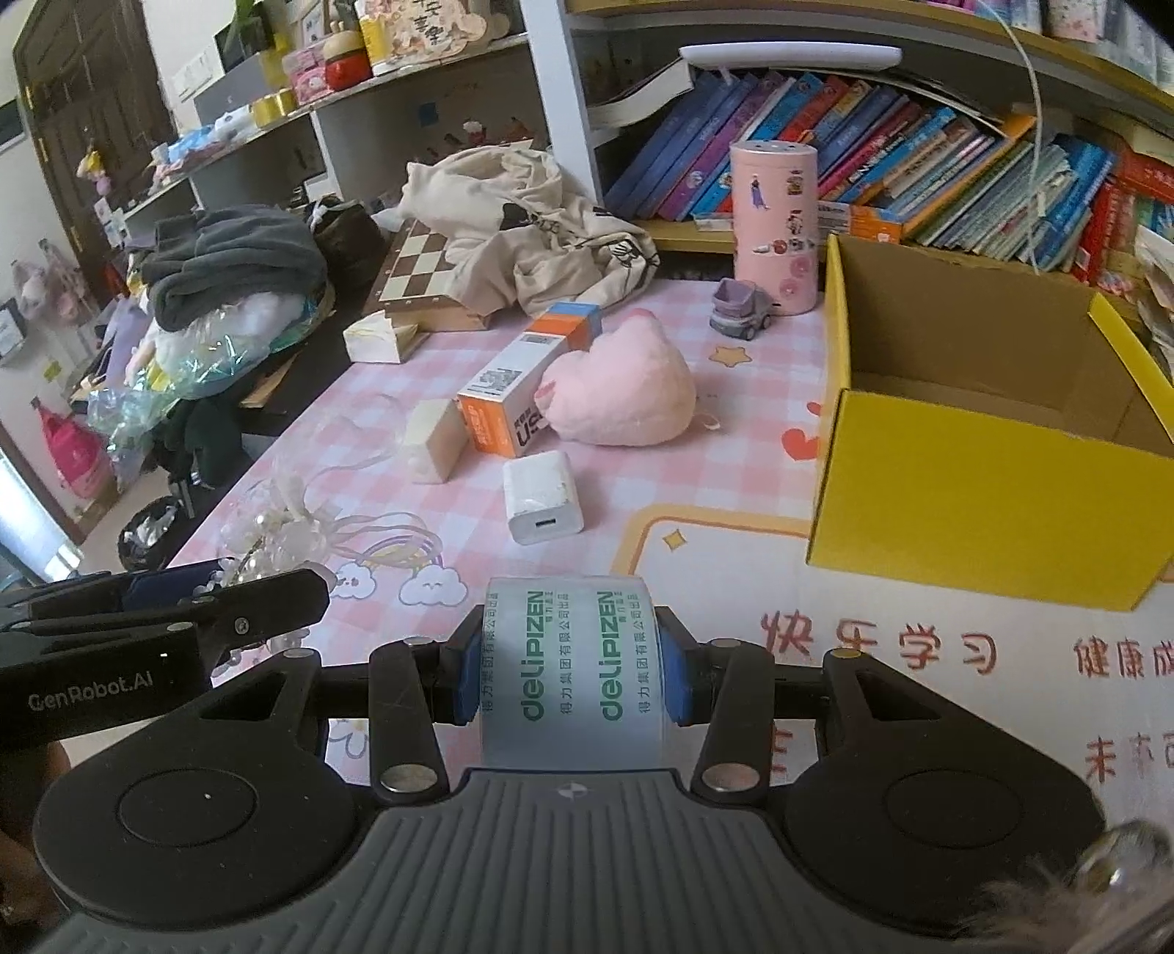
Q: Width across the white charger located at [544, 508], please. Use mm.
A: 42 mm
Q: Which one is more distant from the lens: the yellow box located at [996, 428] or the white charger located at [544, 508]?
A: the white charger
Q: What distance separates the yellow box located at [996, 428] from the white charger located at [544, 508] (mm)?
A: 241 mm
